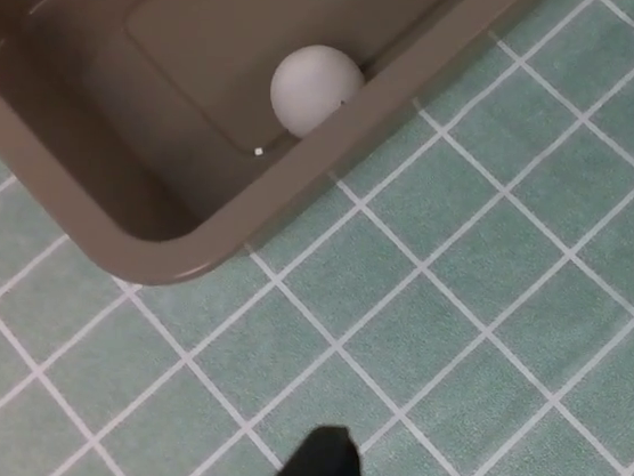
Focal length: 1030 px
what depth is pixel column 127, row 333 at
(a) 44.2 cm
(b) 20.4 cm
a

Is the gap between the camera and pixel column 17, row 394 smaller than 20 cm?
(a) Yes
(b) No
b

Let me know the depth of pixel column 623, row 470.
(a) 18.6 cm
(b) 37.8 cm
b

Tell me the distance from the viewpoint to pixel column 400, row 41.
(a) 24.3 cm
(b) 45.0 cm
b

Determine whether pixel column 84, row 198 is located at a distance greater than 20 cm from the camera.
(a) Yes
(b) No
a

